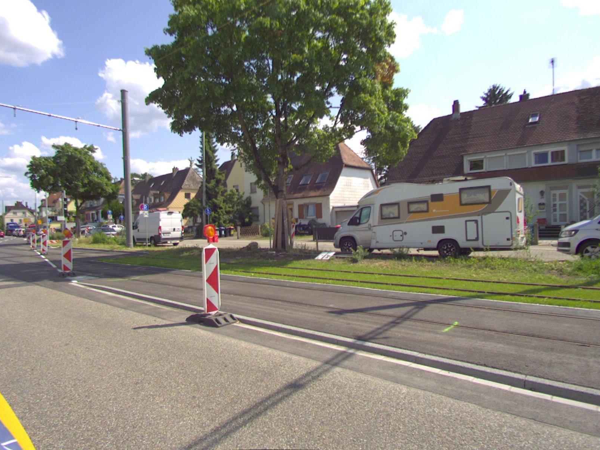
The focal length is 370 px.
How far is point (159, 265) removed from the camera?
1453 centimetres

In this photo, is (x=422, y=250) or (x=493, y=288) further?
(x=422, y=250)

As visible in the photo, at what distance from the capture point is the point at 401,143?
1750cm

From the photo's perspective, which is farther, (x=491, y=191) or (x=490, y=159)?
(x=490, y=159)

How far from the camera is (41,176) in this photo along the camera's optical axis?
114ft

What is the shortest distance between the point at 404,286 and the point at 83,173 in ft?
126

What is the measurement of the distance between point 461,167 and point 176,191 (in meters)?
40.6

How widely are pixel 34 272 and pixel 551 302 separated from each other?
16017mm

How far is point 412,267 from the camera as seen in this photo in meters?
12.1

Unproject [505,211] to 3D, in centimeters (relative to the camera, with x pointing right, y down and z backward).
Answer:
(663, -43, -1261)

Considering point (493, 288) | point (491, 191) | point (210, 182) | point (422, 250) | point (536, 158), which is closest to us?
point (493, 288)

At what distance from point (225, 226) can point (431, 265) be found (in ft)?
87.0

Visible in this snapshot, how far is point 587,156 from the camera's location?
23371 millimetres

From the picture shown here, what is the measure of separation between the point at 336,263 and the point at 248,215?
27.6 metres

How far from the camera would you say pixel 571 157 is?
23.5 meters

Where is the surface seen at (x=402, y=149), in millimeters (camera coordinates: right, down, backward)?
(4453, -3229, -16687)

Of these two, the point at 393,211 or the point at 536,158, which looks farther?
the point at 536,158

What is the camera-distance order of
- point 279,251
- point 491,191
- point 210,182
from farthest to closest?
point 210,182 → point 279,251 → point 491,191

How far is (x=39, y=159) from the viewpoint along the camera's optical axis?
35673mm

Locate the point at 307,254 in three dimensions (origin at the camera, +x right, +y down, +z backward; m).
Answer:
(0.29, 1.19, -15.63)

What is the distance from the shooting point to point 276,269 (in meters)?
13.1

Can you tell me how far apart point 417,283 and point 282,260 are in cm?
692

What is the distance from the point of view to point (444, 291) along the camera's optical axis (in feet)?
27.2
